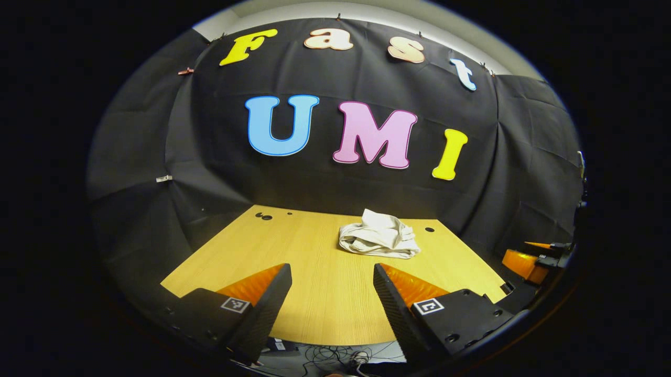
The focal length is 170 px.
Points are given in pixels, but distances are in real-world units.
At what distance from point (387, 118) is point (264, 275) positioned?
73.4cm

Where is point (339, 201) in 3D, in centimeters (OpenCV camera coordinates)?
(2.5, 6.0, 83.1)

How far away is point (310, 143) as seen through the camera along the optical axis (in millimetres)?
683

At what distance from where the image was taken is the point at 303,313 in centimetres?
30.0

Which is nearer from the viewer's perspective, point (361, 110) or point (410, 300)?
point (410, 300)

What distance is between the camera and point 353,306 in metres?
0.340

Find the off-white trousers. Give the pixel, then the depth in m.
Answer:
[378,241], 0.570 m

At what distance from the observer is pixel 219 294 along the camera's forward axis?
0.225 feet

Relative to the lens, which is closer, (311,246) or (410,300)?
(410,300)

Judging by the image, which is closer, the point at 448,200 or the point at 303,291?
the point at 303,291

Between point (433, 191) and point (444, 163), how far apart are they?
183mm

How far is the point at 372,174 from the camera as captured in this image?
0.751 meters

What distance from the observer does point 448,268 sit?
0.481 m

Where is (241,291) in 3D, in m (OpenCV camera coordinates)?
(-0.066, 0.081, 0.085)

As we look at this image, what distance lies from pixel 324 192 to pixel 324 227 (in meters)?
0.190

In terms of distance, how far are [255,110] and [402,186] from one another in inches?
31.94

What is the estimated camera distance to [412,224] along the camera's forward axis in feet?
2.737

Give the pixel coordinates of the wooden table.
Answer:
(314, 272)

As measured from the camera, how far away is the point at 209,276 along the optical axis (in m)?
0.322
